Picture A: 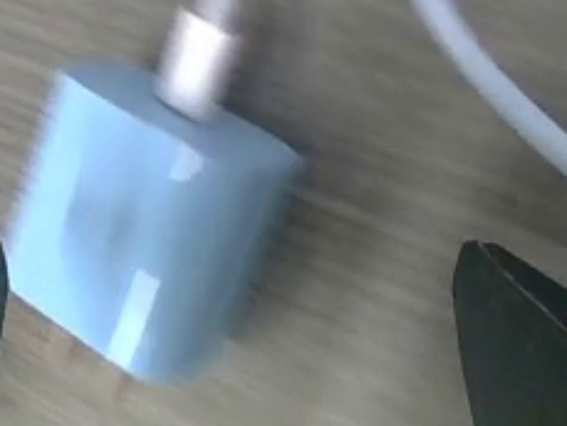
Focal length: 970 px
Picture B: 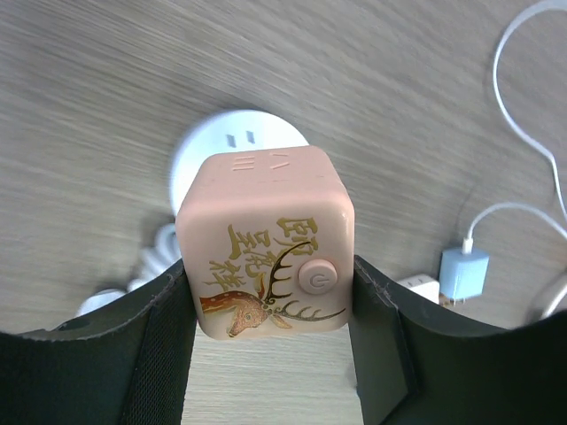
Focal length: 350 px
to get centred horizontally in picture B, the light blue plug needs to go left.
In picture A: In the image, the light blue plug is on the left.
